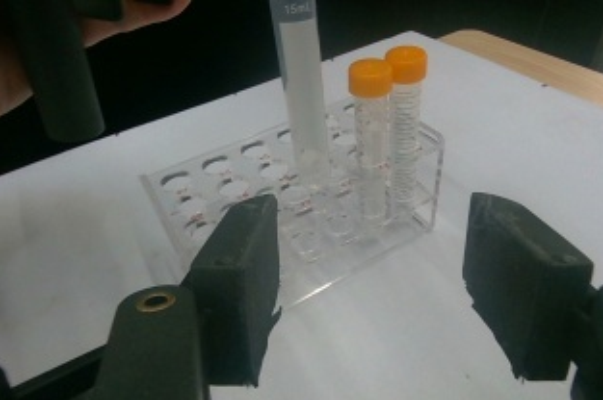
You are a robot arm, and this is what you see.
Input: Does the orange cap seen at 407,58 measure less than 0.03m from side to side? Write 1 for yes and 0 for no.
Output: 1
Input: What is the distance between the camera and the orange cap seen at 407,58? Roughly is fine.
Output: 0.20m
